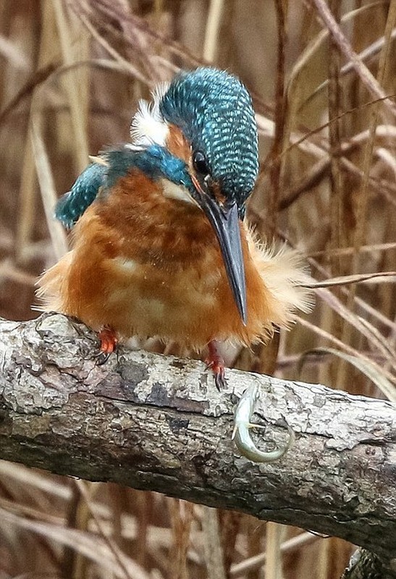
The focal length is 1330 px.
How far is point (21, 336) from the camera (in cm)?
36.4
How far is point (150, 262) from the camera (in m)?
0.405
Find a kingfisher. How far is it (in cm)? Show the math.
Pixel: (177, 230)
Edge pixels: (166, 341), (190, 72)
Size in the image = √((190 − 166)² + (341 − 72)²) = 270 px
Actual size ≈ 8.3 cm
Distance from the camera = focal length × actual size ÷ size in the image = 1330 × 8.3 ÷ 270 = 40.9 cm
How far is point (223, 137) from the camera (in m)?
0.372
